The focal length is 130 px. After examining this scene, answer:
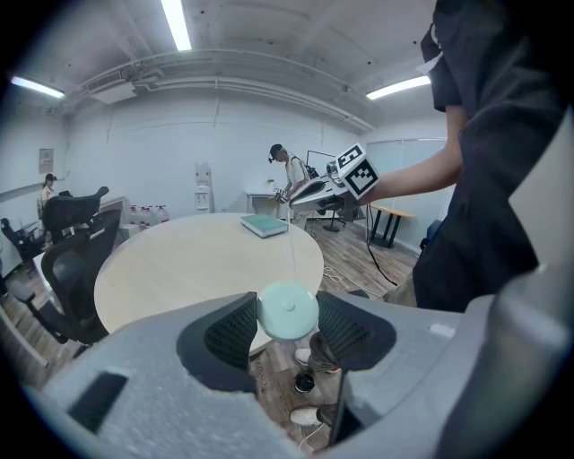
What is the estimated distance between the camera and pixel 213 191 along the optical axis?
2.548 meters

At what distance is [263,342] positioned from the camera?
213 mm

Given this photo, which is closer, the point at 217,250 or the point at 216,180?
the point at 217,250

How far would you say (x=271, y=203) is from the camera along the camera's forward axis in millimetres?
3112

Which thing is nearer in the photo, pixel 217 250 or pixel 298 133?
pixel 217 250

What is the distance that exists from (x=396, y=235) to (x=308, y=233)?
2.186 metres

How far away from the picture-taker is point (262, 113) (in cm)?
239.6

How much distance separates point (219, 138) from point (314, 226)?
2844 millimetres

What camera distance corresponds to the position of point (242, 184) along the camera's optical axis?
2739mm

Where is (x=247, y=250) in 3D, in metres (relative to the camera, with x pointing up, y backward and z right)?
(-0.102, -0.540, -0.159)

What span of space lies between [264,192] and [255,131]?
1.335m

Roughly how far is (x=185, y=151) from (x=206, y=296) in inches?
117.75

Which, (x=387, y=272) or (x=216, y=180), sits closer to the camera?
(x=387, y=272)

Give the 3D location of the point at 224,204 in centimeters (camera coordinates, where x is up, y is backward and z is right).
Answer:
(44.5, -271.9, -132.0)

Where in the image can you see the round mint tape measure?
(287,311)

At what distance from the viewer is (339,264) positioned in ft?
5.861

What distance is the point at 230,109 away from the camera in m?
2.147

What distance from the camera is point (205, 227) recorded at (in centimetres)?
73.2
